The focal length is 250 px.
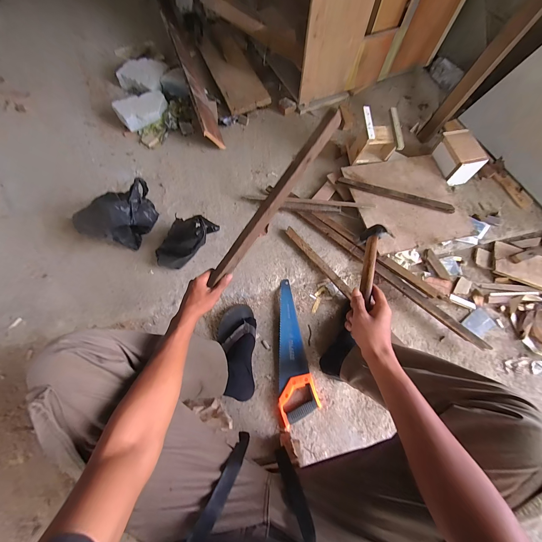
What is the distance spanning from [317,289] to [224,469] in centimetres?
59.4

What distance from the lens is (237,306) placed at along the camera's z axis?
833mm

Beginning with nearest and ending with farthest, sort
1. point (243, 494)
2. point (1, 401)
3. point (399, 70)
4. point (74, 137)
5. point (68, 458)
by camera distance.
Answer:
point (68, 458) < point (243, 494) < point (1, 401) < point (74, 137) < point (399, 70)

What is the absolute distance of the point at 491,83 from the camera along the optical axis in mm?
1036

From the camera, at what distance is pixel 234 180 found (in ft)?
3.303

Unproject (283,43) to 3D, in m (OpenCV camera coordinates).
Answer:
(0.064, -1.147, 1.265)

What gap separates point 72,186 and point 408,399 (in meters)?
1.251

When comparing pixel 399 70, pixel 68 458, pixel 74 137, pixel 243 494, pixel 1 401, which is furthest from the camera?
pixel 399 70

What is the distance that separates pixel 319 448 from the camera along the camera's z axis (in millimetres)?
718

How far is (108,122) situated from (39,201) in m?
0.461

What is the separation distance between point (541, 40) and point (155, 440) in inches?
65.59

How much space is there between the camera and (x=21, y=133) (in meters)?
1.091

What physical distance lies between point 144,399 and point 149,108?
1.155m

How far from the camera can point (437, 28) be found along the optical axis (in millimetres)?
1120

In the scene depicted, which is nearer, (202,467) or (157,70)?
(202,467)

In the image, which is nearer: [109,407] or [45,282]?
[109,407]

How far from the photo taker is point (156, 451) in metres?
0.340

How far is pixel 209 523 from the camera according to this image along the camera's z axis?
0.355 m

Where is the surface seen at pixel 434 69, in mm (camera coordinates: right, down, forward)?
(800, -984, 1224)

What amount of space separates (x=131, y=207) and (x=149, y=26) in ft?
4.553

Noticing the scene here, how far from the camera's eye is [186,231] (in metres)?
0.749

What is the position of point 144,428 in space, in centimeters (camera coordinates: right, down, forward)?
(-17.3, 21.5, 34.2)

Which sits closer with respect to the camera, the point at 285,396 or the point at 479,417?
the point at 479,417
